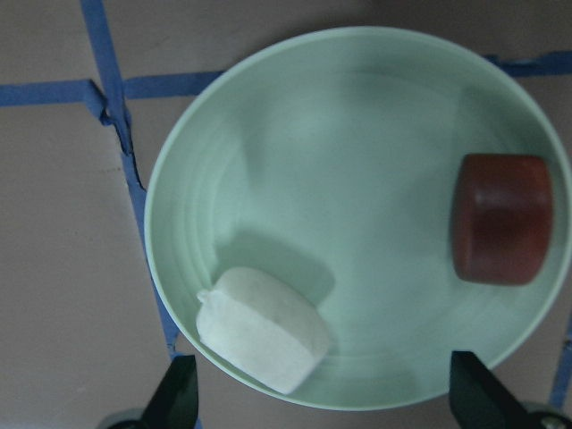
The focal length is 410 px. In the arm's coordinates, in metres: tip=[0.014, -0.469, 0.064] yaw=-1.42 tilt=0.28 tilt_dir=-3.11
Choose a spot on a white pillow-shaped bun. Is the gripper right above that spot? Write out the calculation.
White pillow-shaped bun: pixel (263, 328)
Going straight down, the gripper lands at: (316, 272)
Gap right in the image ≈ -0.025 m
Gap up in the image ≈ -0.006 m
Image right, in the arm's axes = (cos(yaw), sin(yaw)) = (cos(-1.42), sin(-1.42)) = (0.150, -0.989)
Image up, in the arm's axes = (-sin(yaw), cos(yaw)) = (0.989, 0.150)
Move = gap right · image right + gap up · image up = -0.025 · (0.150, -0.989) + (-0.006) · (0.989, 0.150) = (-0.010, 0.024) m
New position = tip + move = (0.014, -0.469) + (-0.010, 0.024) = (0.004, -0.445) m
Length of the move = √((-0.010)² + 0.024²) = 0.026 m
Lined up (within 0.02 m)? 0.026 ≥ 0.02, so no
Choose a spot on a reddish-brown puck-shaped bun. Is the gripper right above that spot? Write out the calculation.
Reddish-brown puck-shaped bun: pixel (501, 220)
Going straight down, the gripper lands at: (316, 272)
Gap right in the image ≈ 0.074 m
Gap up in the image ≈ 0.047 m
Image right, in the arm's axes = (cos(yaw), sin(yaw)) = (cos(-1.42), sin(-1.42)) = (0.150, -0.989)
Image up, in the arm's axes = (-sin(yaw), cos(yaw)) = (0.989, 0.150)
Move = gap right · image right + gap up · image up = 0.074 · (0.150, -0.989) + 0.047 · (0.989, 0.150) = (0.058, -0.066) m
New position = tip + move = (0.014, -0.469) + (0.058, -0.066) = (0.072, -0.535) m
Length of the move = √(0.058² + (-0.066)²) = 0.088 m
Lined up (within 0.02 m)? 0.088 ≥ 0.02, so no
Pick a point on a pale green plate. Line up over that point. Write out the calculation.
Pale green plate: pixel (357, 107)
Going straight down, the gripper lands at: (316, 272)
Gap right in the image ≈ 0.018 m
Gap up in the image ≈ 0.087 m
Image right, in the arm's axes = (cos(yaw), sin(yaw)) = (cos(-1.42), sin(-1.42)) = (0.150, -0.989)
Image up, in the arm's axes = (-sin(yaw), cos(yaw)) = (0.989, 0.150)
Move = gap right · image right + gap up · image up = 0.018 · (0.150, -0.989) + 0.087 · (0.989, 0.150) = (0.089, -0.005) m
New position = tip + move = (0.014, -0.469) + (0.089, -0.005) = (0.103, -0.474) m
Length of the move = √(0.089² + (-0.005)²) = 0.089 m
Already lined up (within 0.02 m)? 0.089 ≥ 0.02, so no
